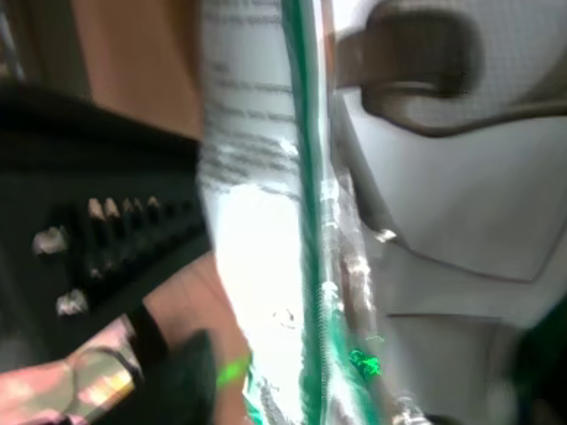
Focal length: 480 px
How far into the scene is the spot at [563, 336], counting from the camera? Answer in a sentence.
The camera is separated from the spot at [563, 336] by 75 millimetres.
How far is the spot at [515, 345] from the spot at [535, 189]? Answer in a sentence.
A straight line from the spot at [515, 345] to the spot at [535, 189] would be 31 millimetres long.
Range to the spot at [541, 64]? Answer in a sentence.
The distance between the lens and the spot at [541, 64] is 61 millimetres.
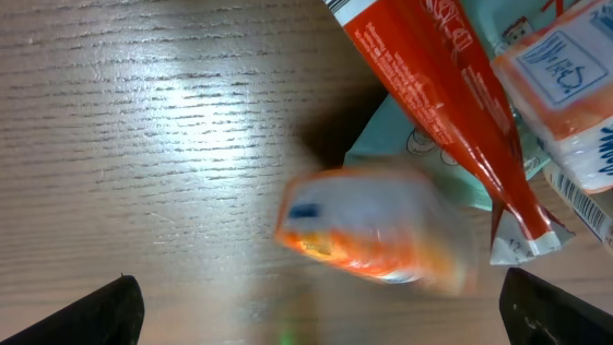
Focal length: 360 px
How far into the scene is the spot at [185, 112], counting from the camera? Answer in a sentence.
The camera is separated from the spot at [185, 112] by 126 millimetres.
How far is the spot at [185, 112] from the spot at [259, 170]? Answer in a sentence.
A straight line from the spot at [185, 112] to the spot at [259, 170] would be 38 millimetres long.
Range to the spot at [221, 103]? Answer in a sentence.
The distance between the lens and the spot at [221, 103] is 125 millimetres.
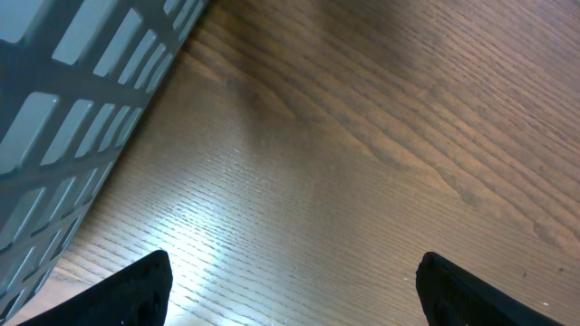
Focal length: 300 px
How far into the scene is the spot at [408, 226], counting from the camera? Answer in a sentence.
The camera is separated from the spot at [408, 226] by 251 millimetres.
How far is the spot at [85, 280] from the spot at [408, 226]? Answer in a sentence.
A straight line from the spot at [85, 280] to the spot at [408, 226] would be 263 millimetres long.
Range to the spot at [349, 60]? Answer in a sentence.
The distance between the lens and the spot at [349, 60] is 234 millimetres.
